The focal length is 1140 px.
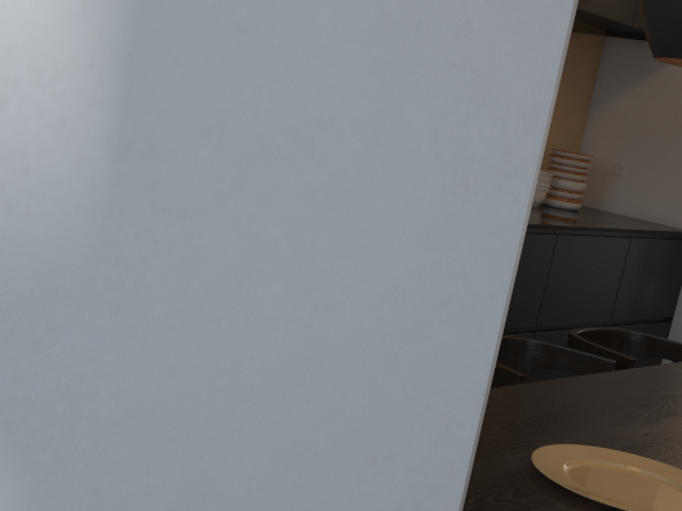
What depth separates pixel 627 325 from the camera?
5.28 meters

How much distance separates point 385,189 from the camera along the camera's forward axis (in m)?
0.25

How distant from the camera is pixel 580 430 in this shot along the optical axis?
2.37 m

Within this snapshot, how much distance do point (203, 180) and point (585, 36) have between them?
5.77 metres

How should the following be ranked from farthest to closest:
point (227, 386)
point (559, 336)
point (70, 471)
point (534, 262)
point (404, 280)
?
point (559, 336) > point (534, 262) > point (404, 280) > point (227, 386) > point (70, 471)

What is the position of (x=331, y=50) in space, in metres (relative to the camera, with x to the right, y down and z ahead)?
(0.00, -0.04, 0.22)

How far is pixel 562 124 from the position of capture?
579 cm

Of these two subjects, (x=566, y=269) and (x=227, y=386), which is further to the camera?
(x=566, y=269)

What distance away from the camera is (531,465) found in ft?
6.79

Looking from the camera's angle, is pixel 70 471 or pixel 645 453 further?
pixel 645 453

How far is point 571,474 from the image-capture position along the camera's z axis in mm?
2055

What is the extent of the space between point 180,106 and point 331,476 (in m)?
0.10

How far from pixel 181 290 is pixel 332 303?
0.14ft

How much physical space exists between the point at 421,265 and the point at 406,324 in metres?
0.01

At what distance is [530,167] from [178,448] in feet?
0.39

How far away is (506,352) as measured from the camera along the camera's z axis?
328 centimetres

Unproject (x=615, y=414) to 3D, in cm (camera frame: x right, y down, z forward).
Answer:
(61, 36, 256)

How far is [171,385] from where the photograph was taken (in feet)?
0.69

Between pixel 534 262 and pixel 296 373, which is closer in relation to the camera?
pixel 296 373

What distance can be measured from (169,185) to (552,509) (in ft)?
5.73

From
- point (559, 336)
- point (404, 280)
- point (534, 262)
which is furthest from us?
point (559, 336)

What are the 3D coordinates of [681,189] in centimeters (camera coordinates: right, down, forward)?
(163, -31, 562)

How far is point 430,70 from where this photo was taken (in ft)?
0.81
